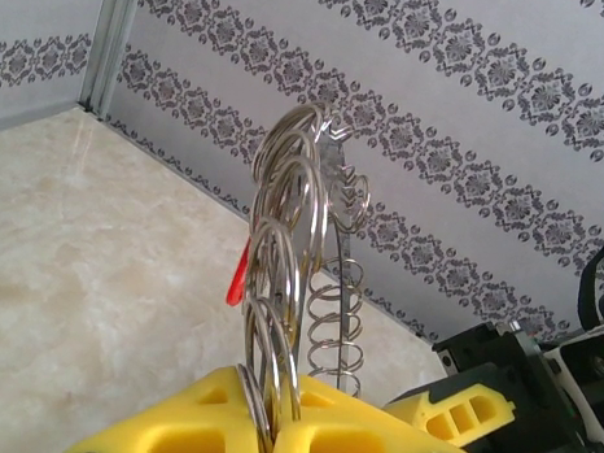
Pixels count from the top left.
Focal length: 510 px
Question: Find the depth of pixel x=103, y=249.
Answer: I'd say 58.0 centimeters.

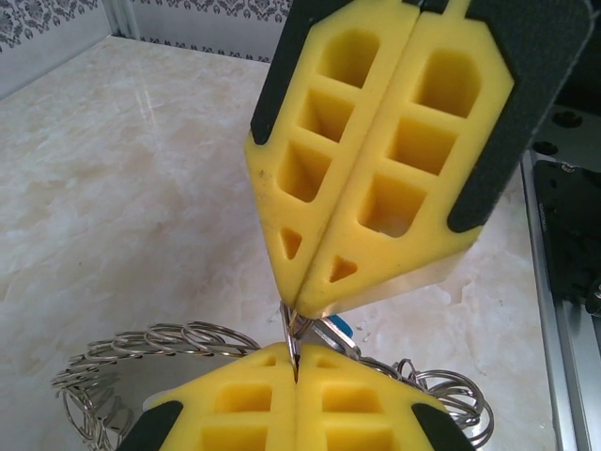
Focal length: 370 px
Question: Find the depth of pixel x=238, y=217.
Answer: I'd say 38.3 centimeters.

